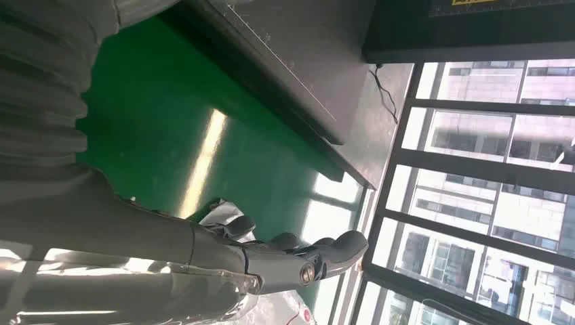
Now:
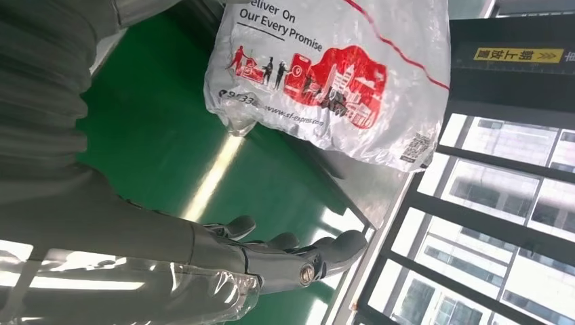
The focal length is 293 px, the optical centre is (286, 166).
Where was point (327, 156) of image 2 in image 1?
[325, 123]
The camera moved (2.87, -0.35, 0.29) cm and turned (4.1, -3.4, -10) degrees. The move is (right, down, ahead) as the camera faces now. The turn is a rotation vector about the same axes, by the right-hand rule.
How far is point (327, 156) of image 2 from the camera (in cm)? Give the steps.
In image 1: (325, 123)
Lens distortion: small
Corrected for the turn = (325, 123) rotated by (-4.1, 3.4, 10) degrees = (348, 153)
Shift in x = 348 - 327 = 21 px
Pixels from centre = 348 - 286 = 62 px
Depth = (focal length * move right - pixels from centre * move ahead) / shift = (293 * 2.87 - 62 * 0.29) / 21 = (840.91 - 17.98) / 21 = 822.93 / 21 = 39.2 cm
